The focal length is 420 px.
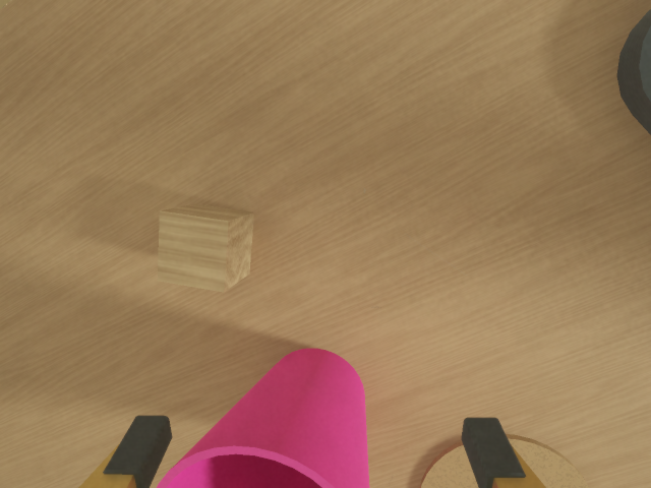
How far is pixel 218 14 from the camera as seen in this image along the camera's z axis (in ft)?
0.708

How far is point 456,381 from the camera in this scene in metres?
0.229

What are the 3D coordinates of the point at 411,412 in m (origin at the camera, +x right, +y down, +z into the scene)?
(0.048, 0.094, 0.237)

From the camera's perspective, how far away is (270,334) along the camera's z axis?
244 mm

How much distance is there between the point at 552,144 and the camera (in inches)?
7.84

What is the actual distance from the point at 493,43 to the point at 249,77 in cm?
11.9

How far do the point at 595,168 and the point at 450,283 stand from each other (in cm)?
8.6

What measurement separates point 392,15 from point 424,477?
0.245 m

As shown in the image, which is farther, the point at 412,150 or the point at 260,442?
the point at 412,150

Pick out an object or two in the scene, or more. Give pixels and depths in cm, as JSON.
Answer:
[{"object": "cup", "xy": [288, 430], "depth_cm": 15.1}]

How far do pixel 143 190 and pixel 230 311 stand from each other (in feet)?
0.278

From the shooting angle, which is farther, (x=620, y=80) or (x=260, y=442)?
(x=620, y=80)

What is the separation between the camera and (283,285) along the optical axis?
0.237m

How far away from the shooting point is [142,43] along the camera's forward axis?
226 mm

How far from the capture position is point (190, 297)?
24.9 cm

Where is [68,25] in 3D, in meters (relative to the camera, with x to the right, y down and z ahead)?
(-0.140, -0.119, 0.231)

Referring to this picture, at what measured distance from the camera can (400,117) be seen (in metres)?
0.209

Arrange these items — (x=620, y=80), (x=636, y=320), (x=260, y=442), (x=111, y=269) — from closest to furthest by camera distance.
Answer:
(x=260, y=442)
(x=620, y=80)
(x=636, y=320)
(x=111, y=269)
